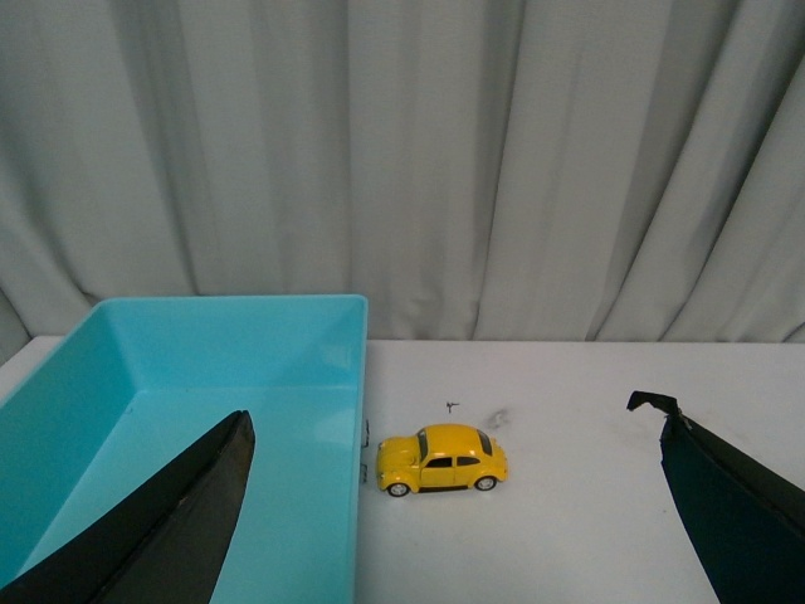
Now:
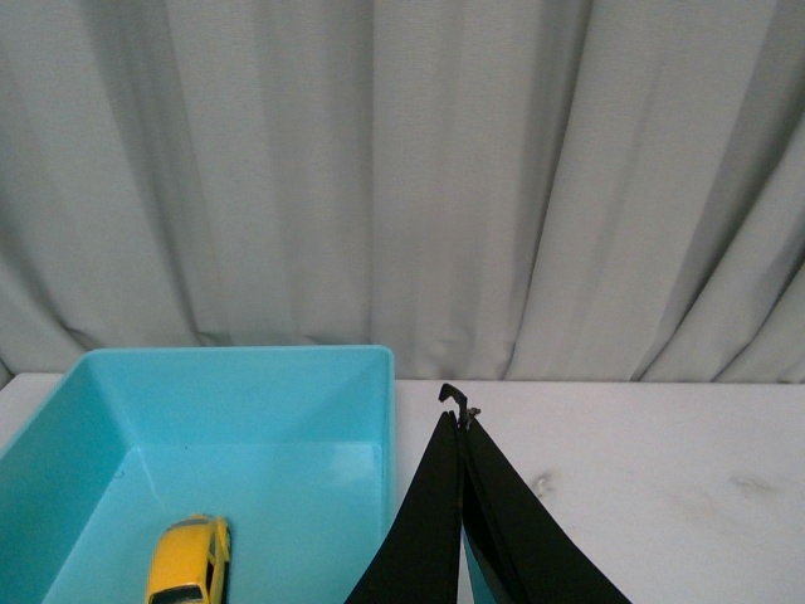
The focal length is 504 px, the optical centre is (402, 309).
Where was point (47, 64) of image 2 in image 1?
[78, 52]
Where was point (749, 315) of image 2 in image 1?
[682, 275]
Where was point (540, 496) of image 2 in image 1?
[496, 426]
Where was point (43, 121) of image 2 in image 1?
[72, 100]
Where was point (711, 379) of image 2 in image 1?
[657, 338]
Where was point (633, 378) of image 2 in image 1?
[588, 337]
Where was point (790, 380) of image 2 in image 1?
[727, 339]
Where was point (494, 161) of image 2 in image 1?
[451, 135]
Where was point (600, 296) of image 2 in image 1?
[550, 256]
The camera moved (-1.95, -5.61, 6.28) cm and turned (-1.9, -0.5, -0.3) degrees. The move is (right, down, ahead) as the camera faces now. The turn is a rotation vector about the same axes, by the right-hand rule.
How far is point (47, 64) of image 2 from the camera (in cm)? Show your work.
Same point in image 1: (78, 52)
Lens distortion: small
Corrected for the turn = (78, 52) rotated by (1.9, 0.5, 0.3) degrees = (80, 30)
Shift in y = 30 − 64 = -34 px
Pixels from centre = 30 − 309 = -279 px
Depth = (focal length × move down − pixels from centre × move ahead) / shift = (504 × (-5.61) − (-279) × 6.28) / (-34) = (-2827.44 − (-1752.12)) / (-34) = -1075.32 / (-34) = 31.6 cm
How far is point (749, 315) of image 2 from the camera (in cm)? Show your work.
Same point in image 1: (682, 275)
Lens distortion: small
Corrected for the turn = (682, 275) rotated by (1.9, 0.5, 0.3) degrees = (689, 259)
Shift in x = 689 − 749 = -60 px
Pixels from centre = 689 − 402 = 287 px
Depth = (focal length × move right − pixels from centre × move ahead) / shift = (504 × (-1.95) − 287 × 6.28) / (-60) = (-982.8 − 1802.36) / (-60) = -2785.16 / (-60) = 46.4 cm
